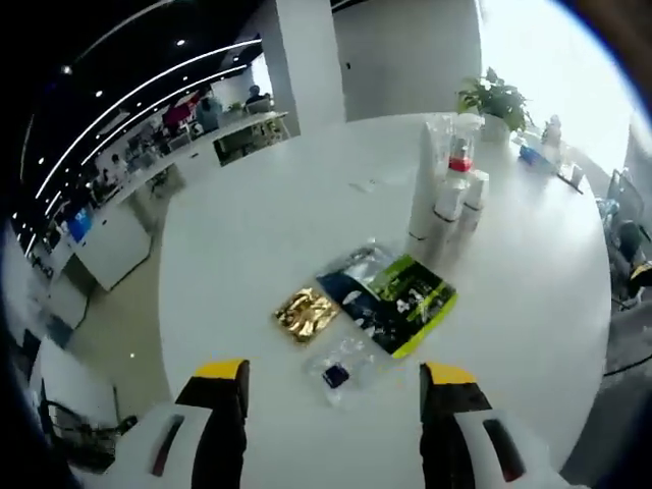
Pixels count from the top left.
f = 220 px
how wide the gold foil sachet is? Don't use digits. -> Six centimetres
How far into the scene is the gold foil sachet, counting from the camera? Don't use digits. -> Twenty-five centimetres
